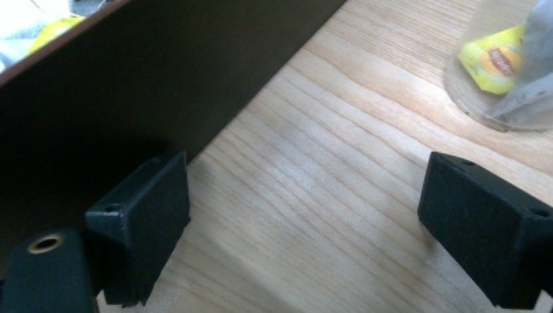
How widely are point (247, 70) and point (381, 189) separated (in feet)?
0.21

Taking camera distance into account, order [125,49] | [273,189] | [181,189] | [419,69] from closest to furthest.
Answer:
[125,49], [181,189], [273,189], [419,69]

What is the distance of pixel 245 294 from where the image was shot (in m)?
0.09

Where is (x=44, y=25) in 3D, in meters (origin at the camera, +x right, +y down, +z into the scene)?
(-0.073, -0.041, 0.092)

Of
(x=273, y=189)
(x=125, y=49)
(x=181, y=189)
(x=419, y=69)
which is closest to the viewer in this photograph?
(x=125, y=49)

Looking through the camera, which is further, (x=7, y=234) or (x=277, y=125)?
(x=277, y=125)

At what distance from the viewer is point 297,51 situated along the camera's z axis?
0.446 feet

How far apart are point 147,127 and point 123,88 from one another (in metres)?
0.02

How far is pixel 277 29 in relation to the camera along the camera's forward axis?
0.358 ft

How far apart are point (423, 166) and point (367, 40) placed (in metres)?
0.07

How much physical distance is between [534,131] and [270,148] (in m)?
0.10

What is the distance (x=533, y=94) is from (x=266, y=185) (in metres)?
0.10

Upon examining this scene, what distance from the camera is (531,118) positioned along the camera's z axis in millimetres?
107

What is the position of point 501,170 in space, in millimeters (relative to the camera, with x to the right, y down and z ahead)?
(82, 5, 108)

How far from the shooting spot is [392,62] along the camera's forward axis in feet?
0.44

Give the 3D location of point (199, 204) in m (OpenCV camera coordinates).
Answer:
(-0.027, 0.017, 0.103)

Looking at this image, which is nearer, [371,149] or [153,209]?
[153,209]

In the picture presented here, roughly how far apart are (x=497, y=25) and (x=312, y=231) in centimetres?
9.2

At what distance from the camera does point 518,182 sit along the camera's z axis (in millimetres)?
105

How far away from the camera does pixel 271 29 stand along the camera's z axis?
10.6 cm

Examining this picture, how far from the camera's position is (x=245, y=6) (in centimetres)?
8.6

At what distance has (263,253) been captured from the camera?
95mm
